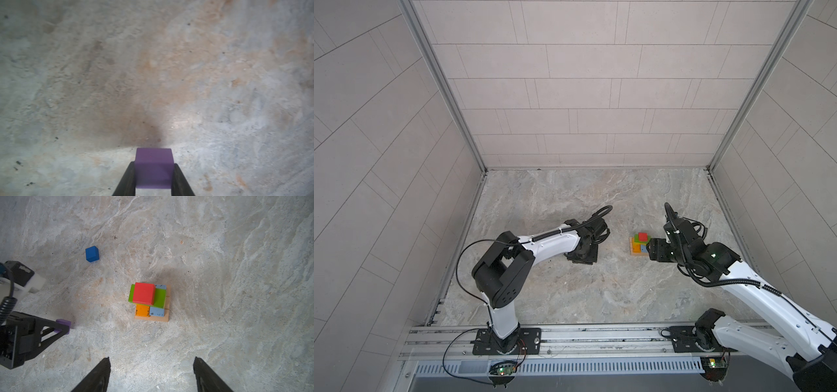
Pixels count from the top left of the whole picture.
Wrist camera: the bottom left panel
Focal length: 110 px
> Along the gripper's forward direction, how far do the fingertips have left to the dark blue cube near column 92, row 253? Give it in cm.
Roughly 24.9 cm.
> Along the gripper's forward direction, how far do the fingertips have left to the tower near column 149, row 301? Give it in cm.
Roughly 8.5 cm.
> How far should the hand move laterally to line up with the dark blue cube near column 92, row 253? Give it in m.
Should be 0.150 m to the left.
